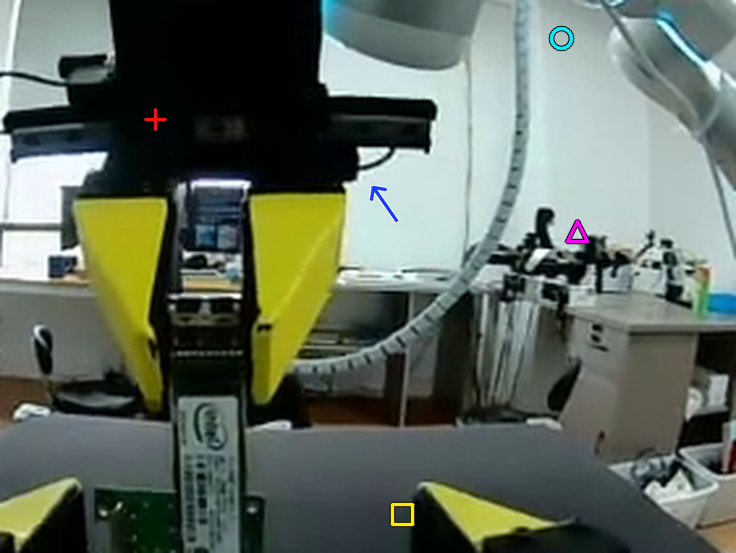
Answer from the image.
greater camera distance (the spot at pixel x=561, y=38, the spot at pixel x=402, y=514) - the spot at pixel x=561, y=38
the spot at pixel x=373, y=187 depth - 2.98 m
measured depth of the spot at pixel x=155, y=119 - 0.17 m
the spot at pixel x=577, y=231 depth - 3.06 m
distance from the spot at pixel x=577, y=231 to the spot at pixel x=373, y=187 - 1.23 m
